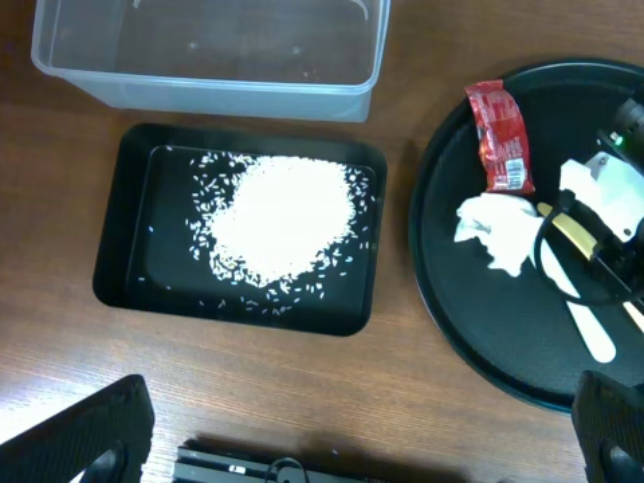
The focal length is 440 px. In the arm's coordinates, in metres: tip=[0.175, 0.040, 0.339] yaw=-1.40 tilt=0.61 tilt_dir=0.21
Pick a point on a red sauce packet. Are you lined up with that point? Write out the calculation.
Red sauce packet: pixel (503, 148)
Spot straight below the gripper: (375, 330)
Gap right in the picture ≈ 0.127 m
Gap up in the picture ≈ 0.179 m
Picture right, in the arm's axes = (cos(yaw), sin(yaw)) = (cos(-1.40), sin(-1.40)) = (0.170, -0.985)
Picture up, in the arm's axes = (-sin(yaw), cos(yaw)) = (0.985, 0.170)
Move = gap right × picture right + gap up × picture up = 0.127 × (0.170, -0.985) + 0.179 × (0.985, 0.170) = (0.198, -0.095) m
Target = tip + move = (0.175, 0.040) + (0.198, -0.095) = (0.373, -0.055) m
Length of the move = √(0.198² + (-0.095)²) = 0.220 m
Lined up (within 0.02 m)? 0.220 ≥ 0.02, so no
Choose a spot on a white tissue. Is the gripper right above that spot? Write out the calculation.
White tissue: pixel (501, 220)
Spot straight below the gripper: (375, 330)
Gap right in the picture ≈ 0.121 m
Gap up in the picture ≈ 0.105 m
Picture right, in the arm's axes = (cos(yaw), sin(yaw)) = (cos(-1.40), sin(-1.40)) = (0.170, -0.985)
Picture up, in the arm's axes = (-sin(yaw), cos(yaw)) = (0.985, 0.170)
Move = gap right × picture right + gap up × picture up = 0.121 × (0.170, -0.985) + 0.105 × (0.985, 0.170) = (0.124, -0.101) m
Target = tip + move = (0.175, 0.040) + (0.124, -0.101) = (0.299, -0.061) m
Length of the move = √(0.124² + (-0.101)²) = 0.160 m
Lined up (within 0.02 m)? 0.160 ≥ 0.02, so no
